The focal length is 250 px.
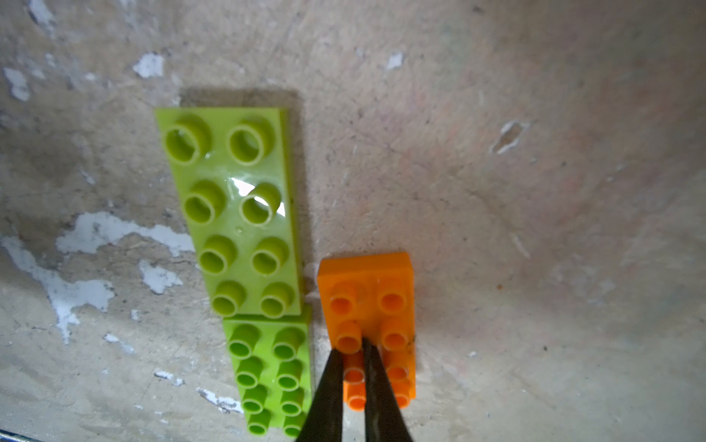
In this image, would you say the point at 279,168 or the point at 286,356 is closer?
the point at 279,168

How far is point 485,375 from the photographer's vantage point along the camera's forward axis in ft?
0.371

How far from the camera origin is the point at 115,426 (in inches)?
5.49

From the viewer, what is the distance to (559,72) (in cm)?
6.4

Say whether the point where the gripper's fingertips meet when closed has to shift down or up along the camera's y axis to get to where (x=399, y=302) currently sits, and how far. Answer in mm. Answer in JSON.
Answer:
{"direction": "up", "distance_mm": 25}

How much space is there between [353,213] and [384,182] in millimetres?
14

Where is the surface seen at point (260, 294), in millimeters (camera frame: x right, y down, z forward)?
(-31, 23, 84)

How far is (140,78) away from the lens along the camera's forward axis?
6.8 centimetres

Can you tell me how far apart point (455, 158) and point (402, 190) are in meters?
0.018

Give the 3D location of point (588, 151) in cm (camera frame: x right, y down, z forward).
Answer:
(6.9, -1.9, 7.2)

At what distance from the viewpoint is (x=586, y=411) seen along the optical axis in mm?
122

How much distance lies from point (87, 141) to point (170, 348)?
0.084 metres

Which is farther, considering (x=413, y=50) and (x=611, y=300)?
(x=611, y=300)

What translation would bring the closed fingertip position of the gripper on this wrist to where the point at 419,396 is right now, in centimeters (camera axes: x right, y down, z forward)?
(3.2, 2.9, 2.5)

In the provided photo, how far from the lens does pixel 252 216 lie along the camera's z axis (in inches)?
2.77

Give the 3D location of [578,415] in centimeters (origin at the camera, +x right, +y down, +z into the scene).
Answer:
(11.3, 9.1, 12.4)

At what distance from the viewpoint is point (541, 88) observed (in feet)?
0.217

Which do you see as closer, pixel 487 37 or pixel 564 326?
pixel 487 37

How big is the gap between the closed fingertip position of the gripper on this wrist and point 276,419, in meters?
0.048

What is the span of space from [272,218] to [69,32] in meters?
0.068

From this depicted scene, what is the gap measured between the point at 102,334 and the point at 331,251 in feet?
0.366

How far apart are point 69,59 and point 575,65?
0.438ft

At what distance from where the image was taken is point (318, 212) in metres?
0.082

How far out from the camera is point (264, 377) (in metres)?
0.100

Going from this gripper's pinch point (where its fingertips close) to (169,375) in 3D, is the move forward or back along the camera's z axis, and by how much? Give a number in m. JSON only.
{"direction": "forward", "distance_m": 0.024}
